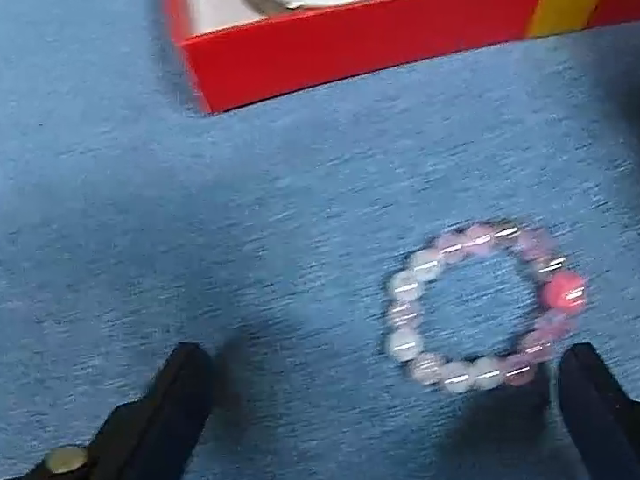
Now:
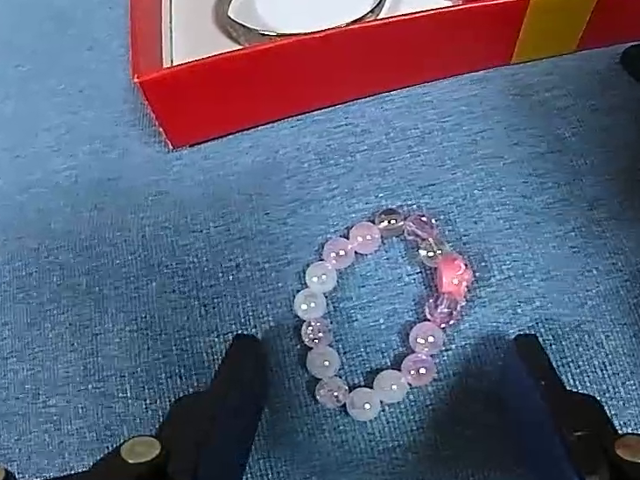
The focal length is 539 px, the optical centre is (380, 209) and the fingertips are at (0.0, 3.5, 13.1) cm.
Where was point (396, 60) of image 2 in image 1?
[420, 33]
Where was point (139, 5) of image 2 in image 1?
out of view
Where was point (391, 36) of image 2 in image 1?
[415, 10]
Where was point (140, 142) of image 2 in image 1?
[172, 109]
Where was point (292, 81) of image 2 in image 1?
[324, 49]
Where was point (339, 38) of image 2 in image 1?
[367, 11]
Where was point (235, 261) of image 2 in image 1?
[278, 218]
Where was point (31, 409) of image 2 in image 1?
[69, 372]
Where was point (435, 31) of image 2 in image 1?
[456, 7]
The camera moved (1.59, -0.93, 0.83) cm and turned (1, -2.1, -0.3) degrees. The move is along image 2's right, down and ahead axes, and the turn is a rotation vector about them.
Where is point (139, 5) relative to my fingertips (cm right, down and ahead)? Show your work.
Match in image 1: out of view, so can't triangulate
Depth ≈ 15.6 cm
Right of the camera ≈ -8.0 cm
Down from the camera ≈ -6.7 cm
Offset = (right, down, depth) − fingertips = (-8.0, -6.7, 15.6) − (0.0, 3.5, 13.1) = (-8.0, -10.2, 2.5) cm
Between the fingers? no
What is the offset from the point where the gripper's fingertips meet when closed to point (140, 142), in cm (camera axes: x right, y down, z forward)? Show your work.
Match in image 1: (172, 109)
Lens distortion: too large to triangulate
Depth ≈ 16.2 cm
Right of the camera ≈ -7.8 cm
Down from the camera ≈ -2.2 cm
Offset = (right, down, depth) − fingertips = (-7.8, -2.2, 16.2) − (0.0, 3.5, 13.1) = (-7.8, -5.7, 3.1) cm
Between the fingers? no
